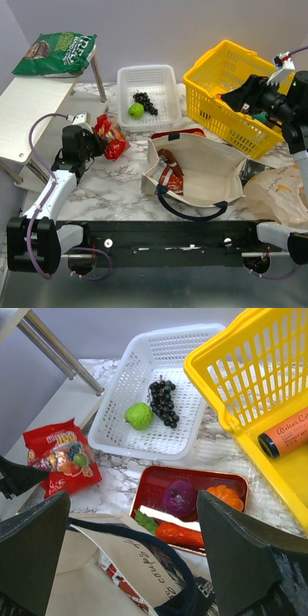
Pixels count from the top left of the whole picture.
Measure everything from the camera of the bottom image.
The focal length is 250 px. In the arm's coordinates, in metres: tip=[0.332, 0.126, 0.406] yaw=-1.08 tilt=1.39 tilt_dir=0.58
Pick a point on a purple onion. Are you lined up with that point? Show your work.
Purple onion: pixel (179, 498)
Going straight down, the gripper lands at: (229, 564)
Offset right in the picture: about -0.067 m
Offset up in the picture: about 0.119 m
Picture right, in the arm's axes = (cos(yaw), sin(yaw)) = (cos(-1.08), sin(-1.08)) = (0.471, -0.882)
Picture up, in the arm's axes = (-sin(yaw), cos(yaw)) = (0.882, 0.471)
Move = offset right * picture right + offset up * picture up = -0.067 * (0.471, -0.882) + 0.119 * (0.882, 0.471) = (0.073, 0.115) m
New position = tip + move = (0.332, 0.126) + (0.073, 0.115) = (0.405, 0.241) m
Length of the move = sqrt(0.073^2 + 0.115^2) = 0.136 m
Lined up (within 0.02 m)? 0.136 >= 0.02, so no
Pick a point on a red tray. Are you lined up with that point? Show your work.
Red tray: pixel (151, 485)
Going straight down, the gripper lands at: (229, 564)
Offset right in the picture: about -0.148 m
Offset up in the picture: about 0.183 m
Picture right, in the arm's axes = (cos(yaw), sin(yaw)) = (cos(-1.08), sin(-1.08)) = (0.471, -0.882)
Picture up, in the arm's axes = (-sin(yaw), cos(yaw)) = (0.882, 0.471)
Move = offset right * picture right + offset up * picture up = -0.148 * (0.471, -0.882) + 0.183 * (0.882, 0.471) = (0.092, 0.217) m
New position = tip + move = (0.332, 0.126) + (0.092, 0.217) = (0.424, 0.343) m
Length of the move = sqrt(0.092^2 + 0.217^2) = 0.236 m
Lined up (within 0.02 m)? 0.236 >= 0.02, so no
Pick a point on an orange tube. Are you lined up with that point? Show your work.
Orange tube: pixel (297, 427)
Going straight down, the gripper lands at: (229, 564)
Offset right in the picture: about 0.164 m
Offset up in the picture: about 0.213 m
Picture right, in the arm's axes = (cos(yaw), sin(yaw)) = (cos(-1.08), sin(-1.08)) = (0.471, -0.882)
Picture up, in the arm's axes = (-sin(yaw), cos(yaw)) = (0.882, 0.471)
Move = offset right * picture right + offset up * picture up = 0.164 * (0.471, -0.882) + 0.213 * (0.882, 0.471) = (0.265, -0.044) m
New position = tip + move = (0.332, 0.126) + (0.265, -0.044) = (0.597, 0.082) m
Length of the move = sqrt(0.265^2 + (-0.044)^2) = 0.269 m
Lined up (within 0.02 m)? 0.269 >= 0.02, so no
